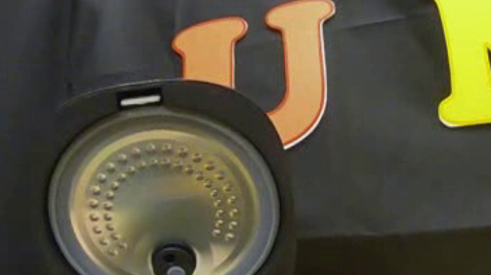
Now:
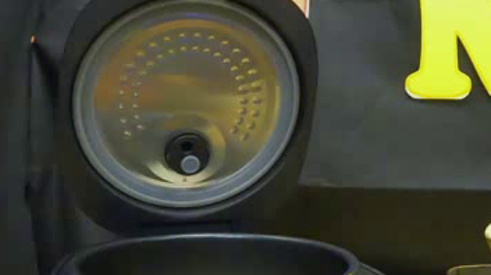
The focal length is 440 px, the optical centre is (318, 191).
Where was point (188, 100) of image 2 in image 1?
[161, 213]
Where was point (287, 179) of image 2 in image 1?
[282, 270]
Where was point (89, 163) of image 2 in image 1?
out of view
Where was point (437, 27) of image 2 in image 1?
[463, 41]
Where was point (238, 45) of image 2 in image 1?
[196, 151]
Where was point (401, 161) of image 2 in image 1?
[444, 200]
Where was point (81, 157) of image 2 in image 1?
out of view
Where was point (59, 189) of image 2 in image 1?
hidden
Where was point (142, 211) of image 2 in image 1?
out of view
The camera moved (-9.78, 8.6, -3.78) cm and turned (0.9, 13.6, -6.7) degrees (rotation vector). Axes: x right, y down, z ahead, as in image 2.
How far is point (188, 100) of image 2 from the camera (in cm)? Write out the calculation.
Same point in image 1: (161, 213)
Lens distortion: too large to triangulate
Depth ≈ 33.8 cm
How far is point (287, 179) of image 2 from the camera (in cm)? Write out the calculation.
Same point in image 1: (282, 270)
Lens distortion: too large to triangulate
Depth ≈ 38.6 cm
